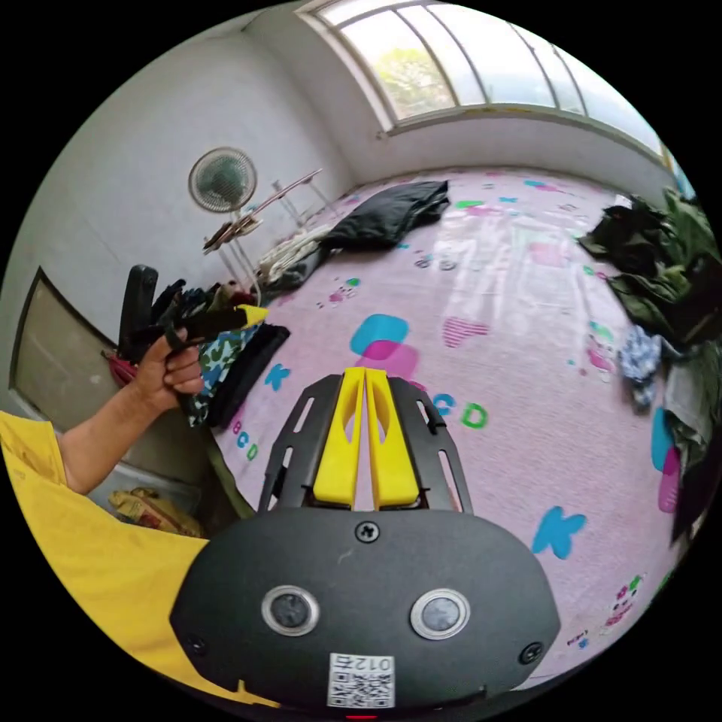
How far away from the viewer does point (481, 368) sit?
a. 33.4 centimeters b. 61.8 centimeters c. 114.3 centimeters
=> a
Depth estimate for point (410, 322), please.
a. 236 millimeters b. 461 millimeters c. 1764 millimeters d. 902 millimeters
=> b
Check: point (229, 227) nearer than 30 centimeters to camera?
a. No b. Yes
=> a
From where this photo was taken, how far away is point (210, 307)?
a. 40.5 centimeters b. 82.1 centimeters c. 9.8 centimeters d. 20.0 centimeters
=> b
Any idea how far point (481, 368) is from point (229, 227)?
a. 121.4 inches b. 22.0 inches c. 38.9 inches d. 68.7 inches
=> c
